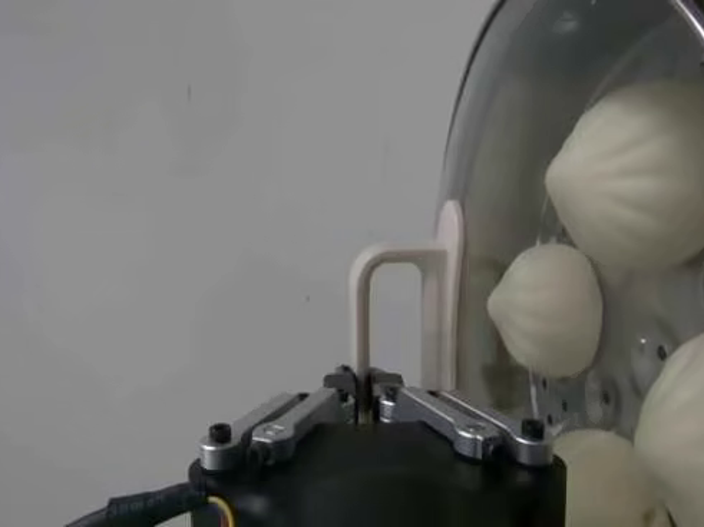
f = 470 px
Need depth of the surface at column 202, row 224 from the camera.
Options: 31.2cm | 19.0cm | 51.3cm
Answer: 51.3cm
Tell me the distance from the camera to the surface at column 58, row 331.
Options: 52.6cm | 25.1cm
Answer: 52.6cm
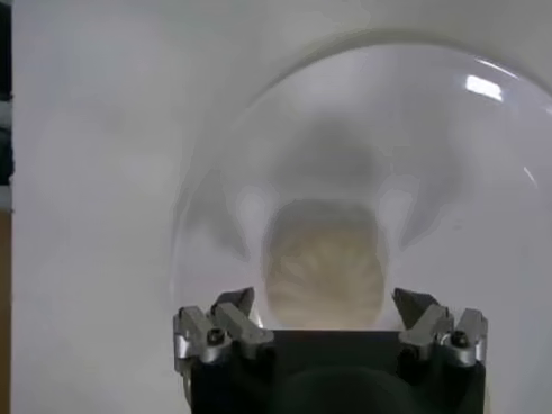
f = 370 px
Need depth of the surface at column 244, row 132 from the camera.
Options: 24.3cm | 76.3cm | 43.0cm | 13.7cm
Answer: 24.3cm
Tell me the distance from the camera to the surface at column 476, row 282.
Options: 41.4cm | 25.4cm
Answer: 25.4cm
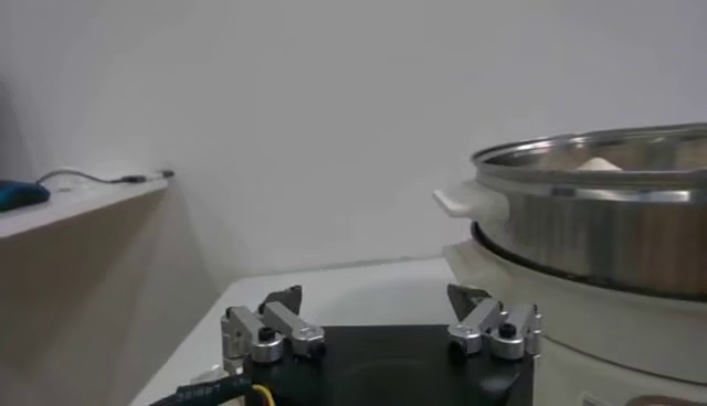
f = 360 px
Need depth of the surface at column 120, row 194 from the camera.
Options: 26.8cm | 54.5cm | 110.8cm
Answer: 54.5cm
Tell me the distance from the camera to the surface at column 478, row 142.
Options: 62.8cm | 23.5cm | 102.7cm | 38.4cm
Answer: 62.8cm
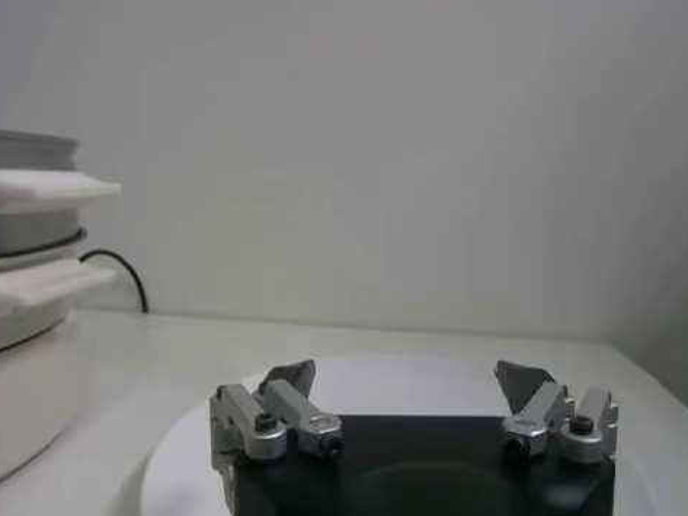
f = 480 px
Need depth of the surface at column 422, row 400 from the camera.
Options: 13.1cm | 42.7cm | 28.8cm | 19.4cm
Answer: 42.7cm
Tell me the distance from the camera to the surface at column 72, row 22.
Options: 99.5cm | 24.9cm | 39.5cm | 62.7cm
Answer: 62.7cm
